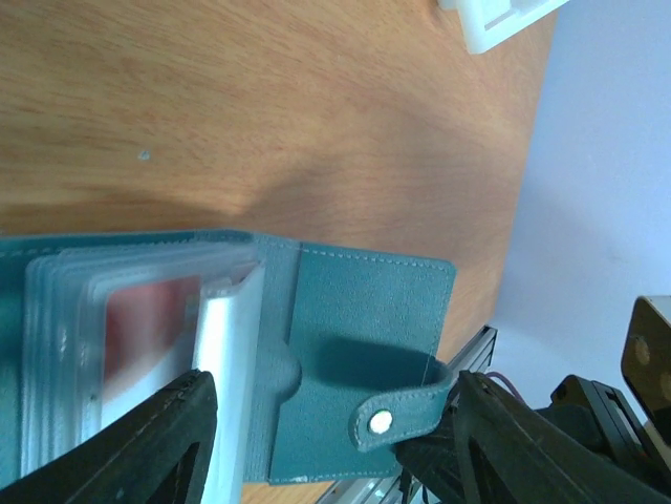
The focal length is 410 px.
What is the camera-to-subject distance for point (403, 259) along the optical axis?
0.485ft

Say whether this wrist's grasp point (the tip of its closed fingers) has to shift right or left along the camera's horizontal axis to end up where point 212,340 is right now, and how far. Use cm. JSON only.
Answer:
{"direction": "left", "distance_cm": 3.3}

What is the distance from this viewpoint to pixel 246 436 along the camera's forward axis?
15.1 centimetres

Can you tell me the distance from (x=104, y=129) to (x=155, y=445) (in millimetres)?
76

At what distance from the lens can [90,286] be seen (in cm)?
8.7

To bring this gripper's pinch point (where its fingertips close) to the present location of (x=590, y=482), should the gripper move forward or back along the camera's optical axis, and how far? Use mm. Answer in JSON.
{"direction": "back", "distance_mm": 42}

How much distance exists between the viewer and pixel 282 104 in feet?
0.51

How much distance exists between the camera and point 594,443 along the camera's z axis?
162 millimetres

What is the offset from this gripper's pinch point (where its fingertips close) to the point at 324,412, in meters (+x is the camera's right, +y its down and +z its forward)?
(-0.004, 0.029, 0.062)

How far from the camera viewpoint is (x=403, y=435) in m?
0.15

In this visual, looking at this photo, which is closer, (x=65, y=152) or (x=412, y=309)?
(x=65, y=152)

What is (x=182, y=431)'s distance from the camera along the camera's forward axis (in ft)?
0.27

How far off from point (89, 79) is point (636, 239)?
2.380 ft

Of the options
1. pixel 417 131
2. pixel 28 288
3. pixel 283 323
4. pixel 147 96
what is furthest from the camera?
pixel 417 131

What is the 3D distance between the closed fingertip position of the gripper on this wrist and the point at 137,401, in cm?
5.0

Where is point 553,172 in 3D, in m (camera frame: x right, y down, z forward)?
(0.354, -0.122, 0.653)

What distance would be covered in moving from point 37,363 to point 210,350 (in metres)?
0.04

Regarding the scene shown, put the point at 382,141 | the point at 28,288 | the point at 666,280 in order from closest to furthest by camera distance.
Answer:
1. the point at 28,288
2. the point at 382,141
3. the point at 666,280

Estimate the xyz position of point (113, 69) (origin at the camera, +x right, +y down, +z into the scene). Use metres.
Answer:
(-0.054, -0.044, 0.101)

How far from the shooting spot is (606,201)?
623 millimetres

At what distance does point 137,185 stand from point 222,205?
3.2cm

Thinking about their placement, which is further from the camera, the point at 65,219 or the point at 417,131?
the point at 417,131

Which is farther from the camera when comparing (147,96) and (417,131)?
(417,131)

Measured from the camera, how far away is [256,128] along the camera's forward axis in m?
0.15

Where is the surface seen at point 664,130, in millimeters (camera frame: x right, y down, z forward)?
(474, -169, 580)

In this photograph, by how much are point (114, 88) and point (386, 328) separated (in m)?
0.11

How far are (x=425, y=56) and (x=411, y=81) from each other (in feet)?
0.07
